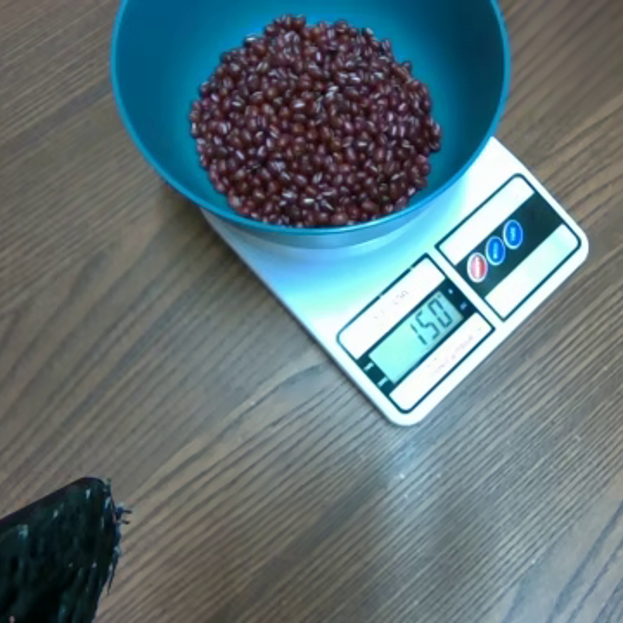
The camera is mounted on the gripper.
gap between jaw tips and the bowl at pixel [165, 120]? [m]
Around 0.231 m
The scale at pixel [530, 260] — depth? [m]
Around 0.310 m
The scale at pixel [530, 260], left or right of the fingertips, and how much? [m]
Right 0.076 m
